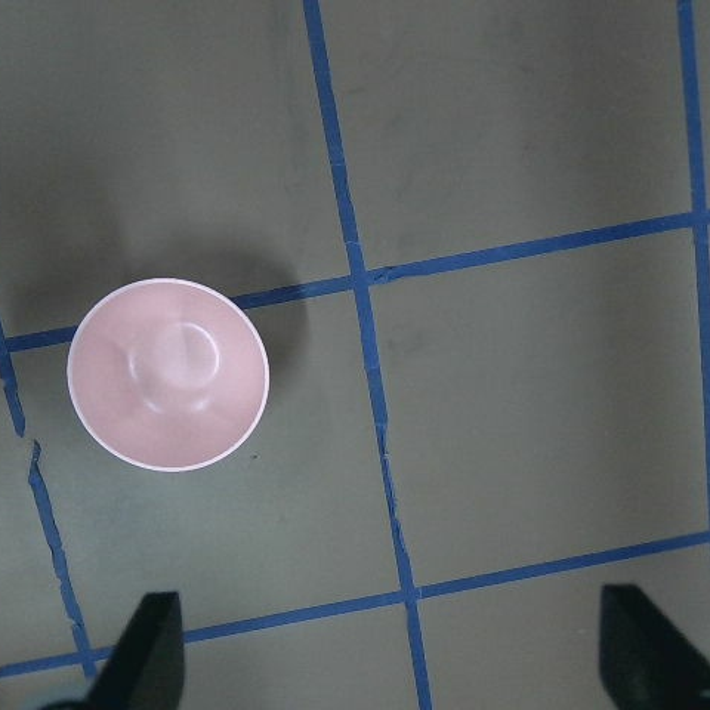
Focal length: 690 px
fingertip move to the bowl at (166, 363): Left 13 centimetres, up 2 centimetres, forward 30 centimetres
